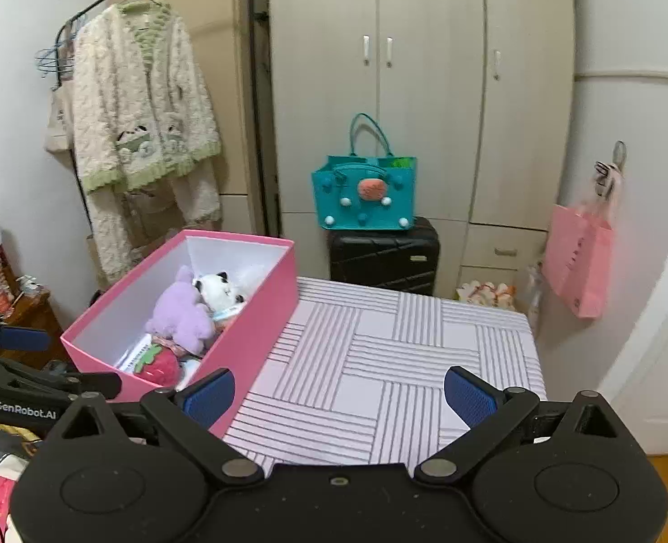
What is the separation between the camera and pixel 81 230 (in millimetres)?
1304

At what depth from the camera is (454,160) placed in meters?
1.08

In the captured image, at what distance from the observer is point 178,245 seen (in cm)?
51.9

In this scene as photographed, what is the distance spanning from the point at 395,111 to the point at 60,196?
147.6 cm

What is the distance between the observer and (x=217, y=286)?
459 mm

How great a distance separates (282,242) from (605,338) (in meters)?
0.87

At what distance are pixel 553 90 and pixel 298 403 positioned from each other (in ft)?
4.05

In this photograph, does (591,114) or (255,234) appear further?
(255,234)

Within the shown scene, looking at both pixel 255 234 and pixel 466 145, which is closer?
pixel 466 145

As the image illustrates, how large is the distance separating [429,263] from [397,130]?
461mm

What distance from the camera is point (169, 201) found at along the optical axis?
4.548ft

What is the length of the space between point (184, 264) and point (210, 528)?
1.832 feet

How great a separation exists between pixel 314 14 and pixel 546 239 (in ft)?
3.93

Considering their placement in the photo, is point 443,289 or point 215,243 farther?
point 443,289

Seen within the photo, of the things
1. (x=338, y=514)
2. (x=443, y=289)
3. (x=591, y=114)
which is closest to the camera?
(x=338, y=514)

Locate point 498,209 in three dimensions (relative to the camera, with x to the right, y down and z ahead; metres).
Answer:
(0.611, -0.240, 1.141)

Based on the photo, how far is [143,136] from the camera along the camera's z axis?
88.1cm

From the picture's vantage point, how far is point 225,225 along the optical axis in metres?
1.47

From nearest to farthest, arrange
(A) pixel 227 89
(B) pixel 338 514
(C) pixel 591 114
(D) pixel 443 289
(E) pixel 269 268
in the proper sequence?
(B) pixel 338 514 → (E) pixel 269 268 → (C) pixel 591 114 → (A) pixel 227 89 → (D) pixel 443 289

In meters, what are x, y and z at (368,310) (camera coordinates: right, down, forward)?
(0.054, 0.061, 0.527)

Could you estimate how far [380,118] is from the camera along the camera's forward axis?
3.417 ft

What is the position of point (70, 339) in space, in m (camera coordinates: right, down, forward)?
(-0.323, 0.076, 0.312)

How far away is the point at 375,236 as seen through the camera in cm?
104.4
